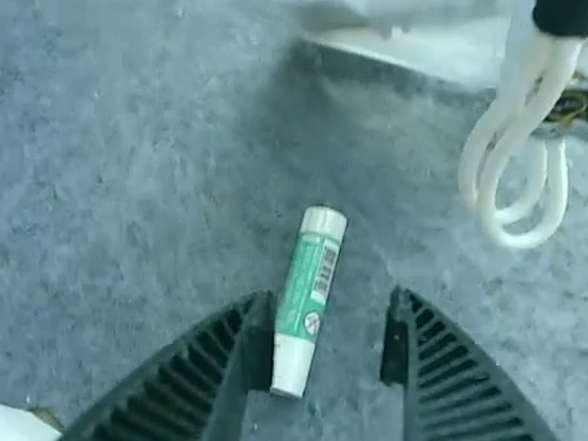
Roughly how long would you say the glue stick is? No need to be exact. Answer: About 8 centimetres.
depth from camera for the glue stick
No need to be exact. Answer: The depth is 25 centimetres.
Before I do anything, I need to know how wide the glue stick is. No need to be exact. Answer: roughly 2 centimetres
